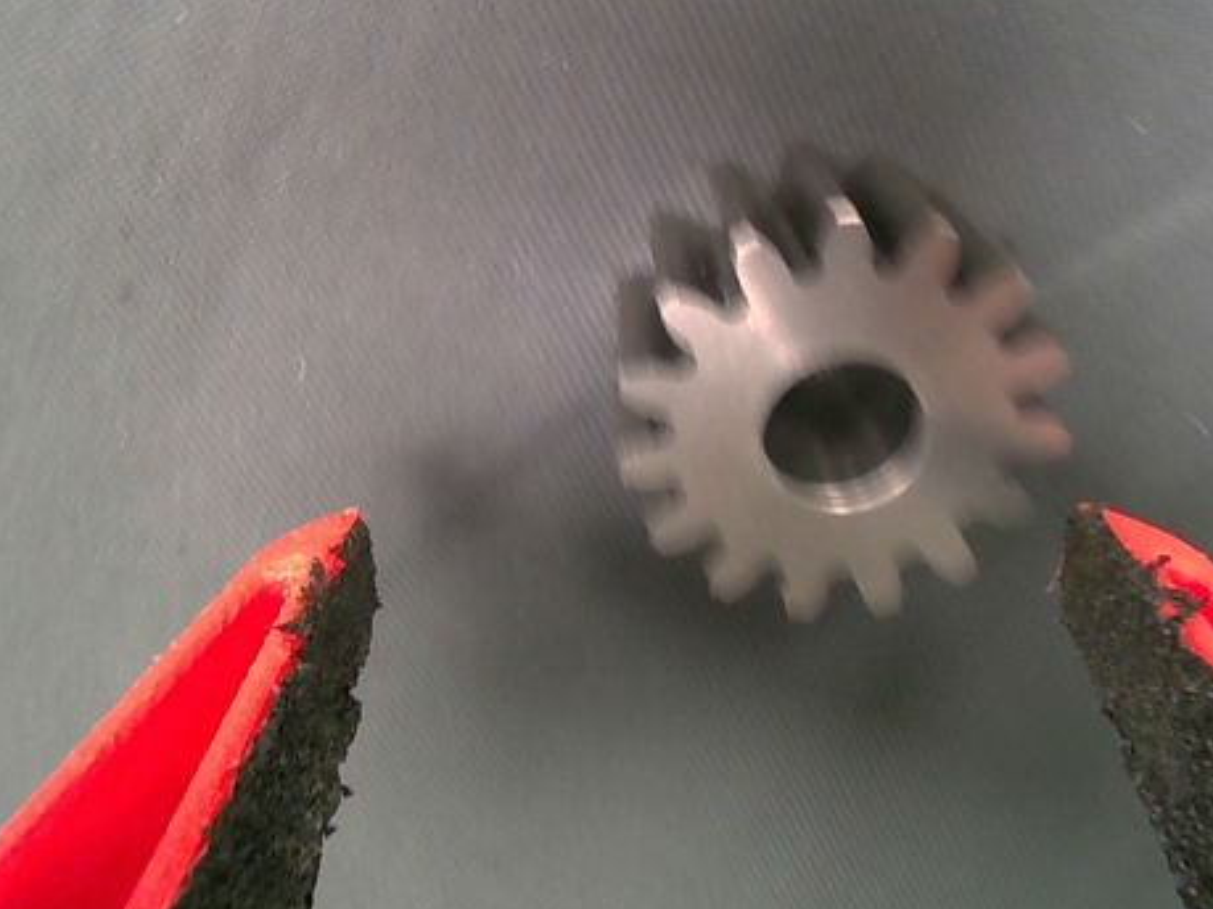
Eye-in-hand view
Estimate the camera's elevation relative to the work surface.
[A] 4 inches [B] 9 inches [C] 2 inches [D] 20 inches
[A]
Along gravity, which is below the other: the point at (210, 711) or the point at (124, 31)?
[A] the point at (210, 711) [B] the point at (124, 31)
[B]
